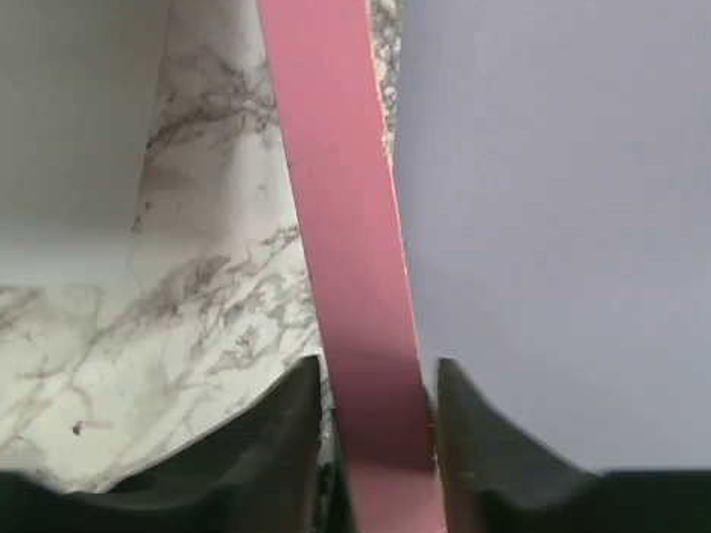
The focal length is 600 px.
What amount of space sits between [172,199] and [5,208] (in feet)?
0.386

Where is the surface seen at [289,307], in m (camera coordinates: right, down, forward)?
(-0.065, 0.042, 0.604)

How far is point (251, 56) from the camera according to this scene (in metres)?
0.469

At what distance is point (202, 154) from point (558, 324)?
48.4 centimetres

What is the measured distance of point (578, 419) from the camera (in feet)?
2.481

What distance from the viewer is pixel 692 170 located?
23.44 inches

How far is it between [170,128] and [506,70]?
40.0 centimetres

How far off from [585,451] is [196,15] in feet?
2.245

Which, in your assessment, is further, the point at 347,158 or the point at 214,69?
the point at 214,69

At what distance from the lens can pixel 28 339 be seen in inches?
14.14

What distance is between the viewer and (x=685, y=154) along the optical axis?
594mm

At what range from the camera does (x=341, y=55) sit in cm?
9.8

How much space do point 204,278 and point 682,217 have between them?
0.493 meters

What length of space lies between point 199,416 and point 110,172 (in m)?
0.232

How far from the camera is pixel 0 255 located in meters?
0.334

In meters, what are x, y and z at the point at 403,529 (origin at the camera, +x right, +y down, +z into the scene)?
(0.011, 0.063, 0.139)

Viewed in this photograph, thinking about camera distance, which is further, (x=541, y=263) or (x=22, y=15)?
(x=541, y=263)

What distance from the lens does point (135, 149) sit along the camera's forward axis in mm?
395

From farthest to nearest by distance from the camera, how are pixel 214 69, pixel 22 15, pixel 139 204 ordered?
1. pixel 214 69
2. pixel 139 204
3. pixel 22 15

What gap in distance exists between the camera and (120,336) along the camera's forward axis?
1.380ft

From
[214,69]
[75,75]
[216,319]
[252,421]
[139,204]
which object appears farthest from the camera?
[216,319]

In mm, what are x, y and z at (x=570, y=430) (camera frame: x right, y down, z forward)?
(288, 220, 767)

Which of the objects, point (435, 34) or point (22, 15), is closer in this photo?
point (22, 15)
